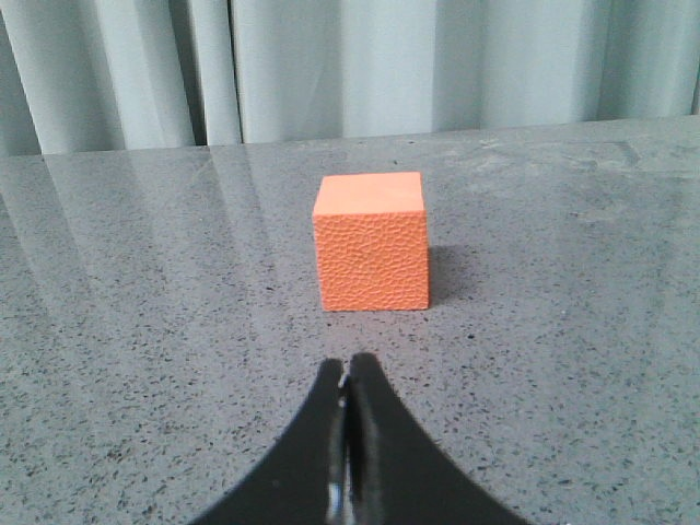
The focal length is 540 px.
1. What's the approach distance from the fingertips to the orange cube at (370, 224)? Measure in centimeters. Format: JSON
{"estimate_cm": 16.5}
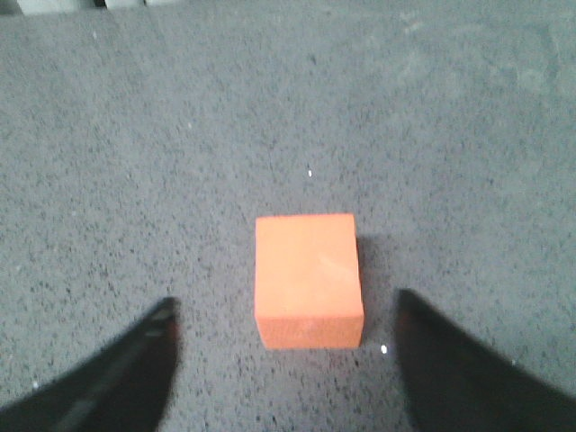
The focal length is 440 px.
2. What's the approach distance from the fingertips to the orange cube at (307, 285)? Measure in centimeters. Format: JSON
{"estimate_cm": 11.3}
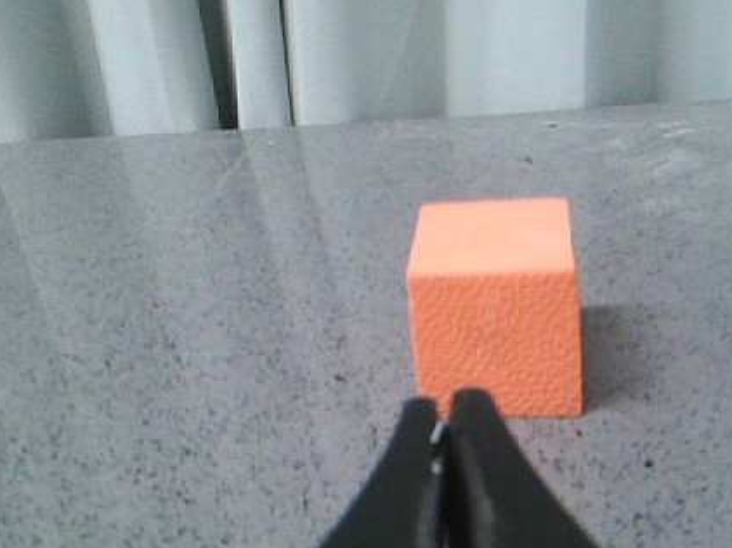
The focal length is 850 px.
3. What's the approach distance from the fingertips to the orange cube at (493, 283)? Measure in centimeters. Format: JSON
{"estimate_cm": 16.6}
